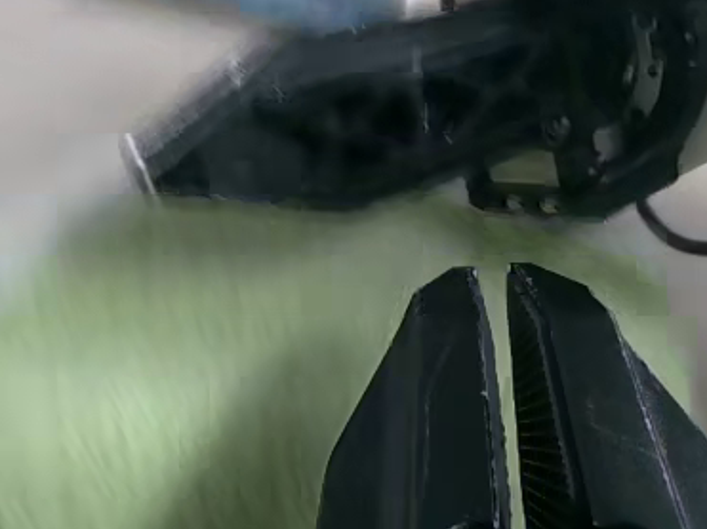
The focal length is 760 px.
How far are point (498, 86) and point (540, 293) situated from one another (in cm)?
6.1

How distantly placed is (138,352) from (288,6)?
23.6cm

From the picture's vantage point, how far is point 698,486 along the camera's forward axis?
0.201 ft

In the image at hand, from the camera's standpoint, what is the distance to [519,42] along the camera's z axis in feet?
0.419

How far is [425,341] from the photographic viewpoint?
0.249 feet

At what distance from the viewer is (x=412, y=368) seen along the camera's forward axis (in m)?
0.072

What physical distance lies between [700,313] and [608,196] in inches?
3.19

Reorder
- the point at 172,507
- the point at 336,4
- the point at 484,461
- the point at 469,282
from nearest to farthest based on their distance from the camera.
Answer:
1. the point at 484,461
2. the point at 469,282
3. the point at 172,507
4. the point at 336,4

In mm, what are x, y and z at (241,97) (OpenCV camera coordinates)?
(-19, -29, 130)

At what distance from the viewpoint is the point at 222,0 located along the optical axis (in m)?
0.323

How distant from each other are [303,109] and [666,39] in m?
0.066

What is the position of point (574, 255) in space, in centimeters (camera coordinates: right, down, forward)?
(6.1, -0.2, 20.4)

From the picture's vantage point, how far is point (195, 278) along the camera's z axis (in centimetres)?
15.4

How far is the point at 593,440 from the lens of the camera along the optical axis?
63 mm

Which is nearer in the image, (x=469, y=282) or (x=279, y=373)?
(x=469, y=282)

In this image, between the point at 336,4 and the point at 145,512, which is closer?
the point at 145,512

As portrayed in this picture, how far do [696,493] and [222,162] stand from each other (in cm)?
9.6

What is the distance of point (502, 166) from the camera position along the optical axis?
0.479ft

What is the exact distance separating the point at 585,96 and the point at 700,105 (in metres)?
0.022

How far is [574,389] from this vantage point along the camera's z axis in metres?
0.068

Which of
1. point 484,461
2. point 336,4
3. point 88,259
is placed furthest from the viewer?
point 336,4

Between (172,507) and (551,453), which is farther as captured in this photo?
(172,507)

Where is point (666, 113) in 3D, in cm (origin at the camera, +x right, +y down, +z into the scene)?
(5.7, -2.8, 13.3)
